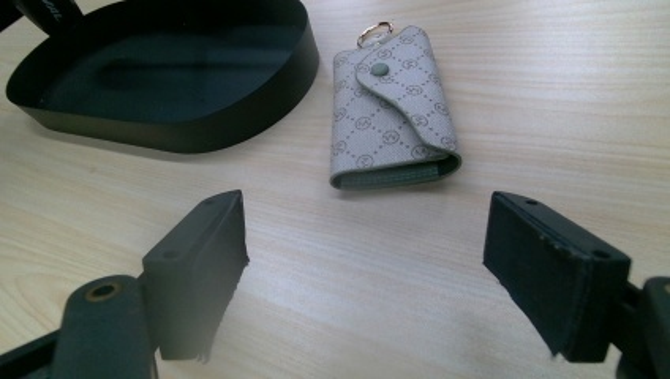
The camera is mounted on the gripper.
Can you tell me whether the point at (572, 286) or the point at (375, 71) is closer to the camera?
[A] the point at (572, 286)
[B] the point at (375, 71)
-> A
Which is further into the scene, the point at (474, 348) or the point at (160, 144)?
[A] the point at (474, 348)
[B] the point at (160, 144)
-> B
Which is the more faraway one, the point at (436, 356) or the point at (117, 114)?
[A] the point at (436, 356)
[B] the point at (117, 114)
-> B
Distance of the point at (609, 116) from the lens?
[A] 0.175 m
[B] 0.111 m
[C] 0.276 m
[D] 0.437 m
-> A
What is the Euclidean distance between the point at (117, 114) and the point at (572, 286)?
[A] 0.220 m
[B] 0.690 m
[C] 0.471 m
[D] 0.322 m
-> D
